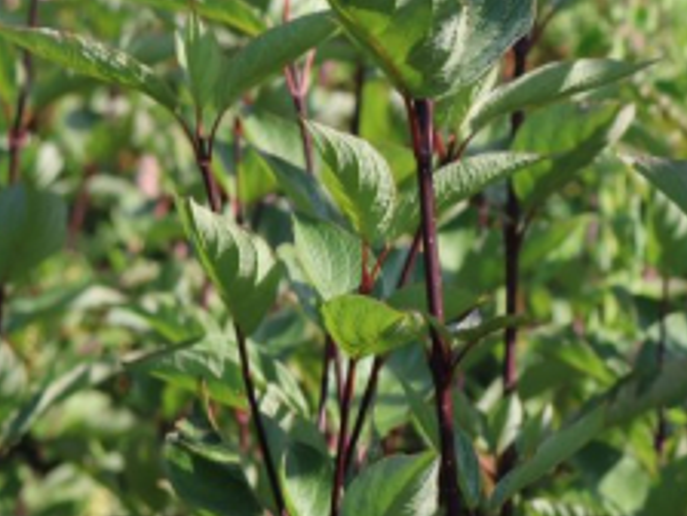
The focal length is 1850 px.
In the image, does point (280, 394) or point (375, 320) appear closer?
point (375, 320)

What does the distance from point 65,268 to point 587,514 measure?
54.3 inches

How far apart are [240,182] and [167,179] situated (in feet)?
2.37

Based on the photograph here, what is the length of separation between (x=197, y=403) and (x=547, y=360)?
1.00 feet

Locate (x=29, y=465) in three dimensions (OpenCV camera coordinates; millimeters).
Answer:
(-380, 251, 2259)

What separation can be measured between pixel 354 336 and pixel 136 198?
1296mm

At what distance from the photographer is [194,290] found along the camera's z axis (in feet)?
6.53

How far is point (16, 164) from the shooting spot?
178 centimetres

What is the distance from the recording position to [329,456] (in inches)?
47.2

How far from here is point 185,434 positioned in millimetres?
1214

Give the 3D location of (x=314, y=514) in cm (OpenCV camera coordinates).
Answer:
(-2, 16, 118)

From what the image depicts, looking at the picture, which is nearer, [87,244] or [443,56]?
[443,56]

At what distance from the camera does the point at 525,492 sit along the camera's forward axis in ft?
5.49

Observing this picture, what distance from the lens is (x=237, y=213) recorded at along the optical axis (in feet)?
4.72

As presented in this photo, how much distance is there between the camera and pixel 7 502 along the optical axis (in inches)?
78.3

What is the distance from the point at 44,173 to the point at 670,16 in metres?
1.17

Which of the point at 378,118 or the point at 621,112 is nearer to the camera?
the point at 621,112

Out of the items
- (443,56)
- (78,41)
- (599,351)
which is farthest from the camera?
(599,351)

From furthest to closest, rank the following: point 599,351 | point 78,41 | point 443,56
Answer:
point 599,351, point 78,41, point 443,56

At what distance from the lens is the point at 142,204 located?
2252 mm

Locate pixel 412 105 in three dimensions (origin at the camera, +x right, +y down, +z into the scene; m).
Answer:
(0.04, -0.08, 0.96)

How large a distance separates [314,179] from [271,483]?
0.20 meters

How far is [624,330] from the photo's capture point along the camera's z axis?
5.81 feet
